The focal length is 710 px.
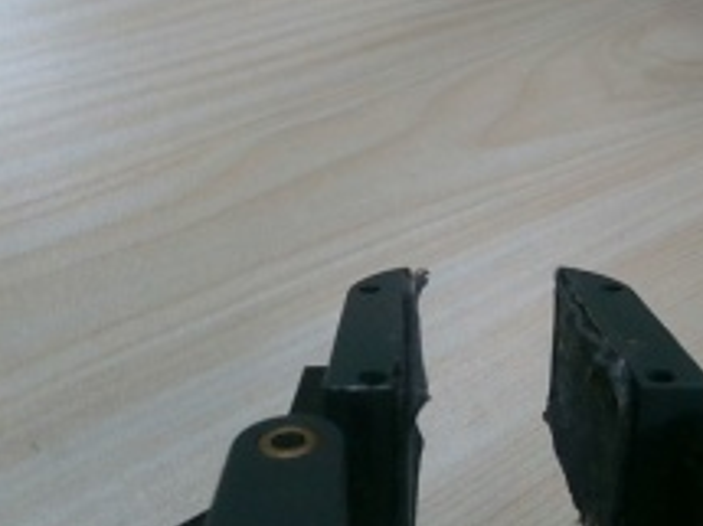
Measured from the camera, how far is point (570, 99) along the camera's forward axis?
0.234 meters

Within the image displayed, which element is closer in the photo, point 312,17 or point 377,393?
point 377,393

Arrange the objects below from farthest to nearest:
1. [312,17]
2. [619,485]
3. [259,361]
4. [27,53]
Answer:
[312,17], [27,53], [259,361], [619,485]

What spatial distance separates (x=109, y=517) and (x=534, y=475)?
90 mm

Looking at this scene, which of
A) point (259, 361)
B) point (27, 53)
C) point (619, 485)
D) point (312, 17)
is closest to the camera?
point (619, 485)

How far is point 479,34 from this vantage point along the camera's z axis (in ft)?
0.815

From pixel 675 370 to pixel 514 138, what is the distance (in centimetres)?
15.7

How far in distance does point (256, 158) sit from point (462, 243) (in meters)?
0.062

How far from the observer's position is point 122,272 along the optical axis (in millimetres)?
177

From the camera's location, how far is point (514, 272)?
0.625 feet

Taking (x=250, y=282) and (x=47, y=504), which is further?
(x=250, y=282)

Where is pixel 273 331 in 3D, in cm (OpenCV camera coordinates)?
(-1.8, 1.6, 17.2)

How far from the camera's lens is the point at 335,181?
7.93 inches

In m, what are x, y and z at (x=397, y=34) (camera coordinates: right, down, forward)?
(0.016, -0.078, 0.242)

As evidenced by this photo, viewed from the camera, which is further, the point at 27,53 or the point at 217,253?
the point at 27,53

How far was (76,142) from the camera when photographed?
0.199 meters

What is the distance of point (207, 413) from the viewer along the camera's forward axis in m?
0.159

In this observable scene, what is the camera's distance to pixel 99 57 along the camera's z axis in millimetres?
218

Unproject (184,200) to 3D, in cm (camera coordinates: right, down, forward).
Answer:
(-4.3, -1.6, 19.2)

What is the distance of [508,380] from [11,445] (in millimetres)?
109

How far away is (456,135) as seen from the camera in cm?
21.8

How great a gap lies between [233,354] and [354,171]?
0.066m
